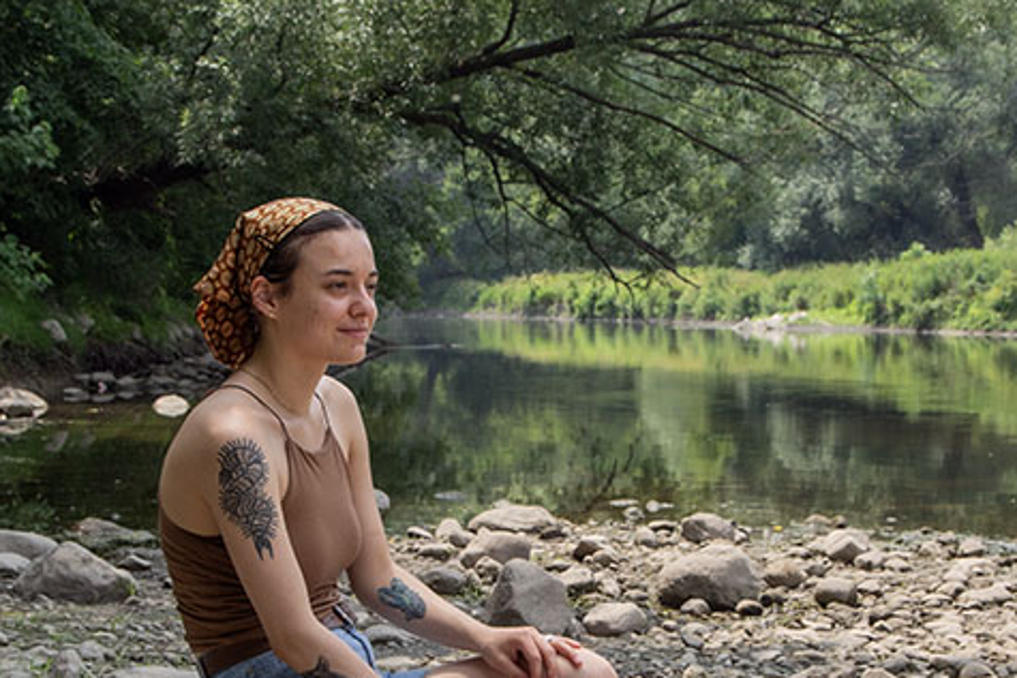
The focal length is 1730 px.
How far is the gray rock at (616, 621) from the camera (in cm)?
820.3
